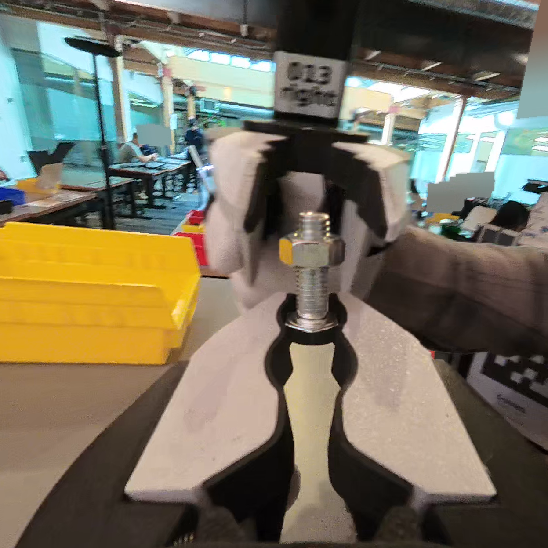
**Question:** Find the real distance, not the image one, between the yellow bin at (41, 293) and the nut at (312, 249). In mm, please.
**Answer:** 357 mm.

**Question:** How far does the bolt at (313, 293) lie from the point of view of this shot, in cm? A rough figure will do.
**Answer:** 10 cm.

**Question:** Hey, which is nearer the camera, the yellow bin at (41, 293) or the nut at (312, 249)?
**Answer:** The nut.

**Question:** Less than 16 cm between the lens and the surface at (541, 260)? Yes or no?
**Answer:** No.

